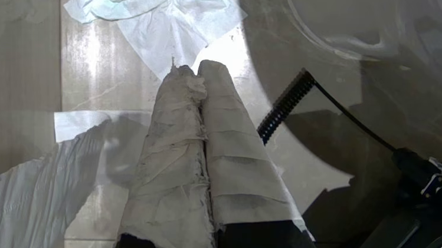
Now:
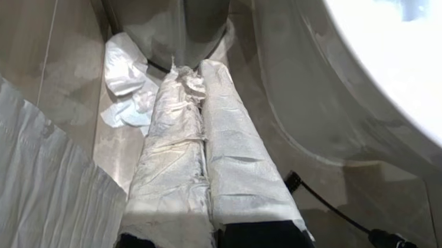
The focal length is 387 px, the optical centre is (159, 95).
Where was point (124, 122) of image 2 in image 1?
[95, 16]
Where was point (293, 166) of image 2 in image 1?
[306, 63]
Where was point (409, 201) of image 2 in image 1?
[435, 99]
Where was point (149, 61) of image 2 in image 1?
out of view
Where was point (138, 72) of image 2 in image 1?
out of view
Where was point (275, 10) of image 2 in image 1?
out of view
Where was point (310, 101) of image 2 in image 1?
out of view
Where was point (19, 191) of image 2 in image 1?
out of view
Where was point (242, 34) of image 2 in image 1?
out of view
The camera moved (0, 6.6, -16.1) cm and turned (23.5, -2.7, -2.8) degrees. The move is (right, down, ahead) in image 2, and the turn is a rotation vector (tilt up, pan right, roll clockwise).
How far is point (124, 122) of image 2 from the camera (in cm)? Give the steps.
Same point in image 1: (95, 16)
Lens distortion: small
With the camera's turn undone = (95, 16) rotated by (-23.5, 2.7, 2.8) degrees = (114, 174)
Shift in y = 174 - 122 = 52 px
Pixels from centre = 174 - 95 = 79 px
Depth = (focal length · move down - pixels from centre · move ahead) / shift = (387 · 6.6 - 79 · (-16.1)) / 52 = (2554.2 - (-1271.9)) / 52 = 3826.1 / 52 = 73.6 cm
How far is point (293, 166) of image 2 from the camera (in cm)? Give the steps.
Same point in image 1: (306, 63)
Lens distortion: small
With the camera's turn undone = (306, 63) rotated by (-23.5, 2.7, 2.8) degrees = (334, 236)
Shift in y = 236 - 166 = 70 px
Pixels from centre = 236 - 95 = 141 px
Depth = (focal length · move down - pixels from centre · move ahead) / shift = (387 · 6.6 - 141 · (-16.1)) / 70 = (2554.2 - (-2270.1)) / 70 = 4824.3 / 70 = 68.9 cm
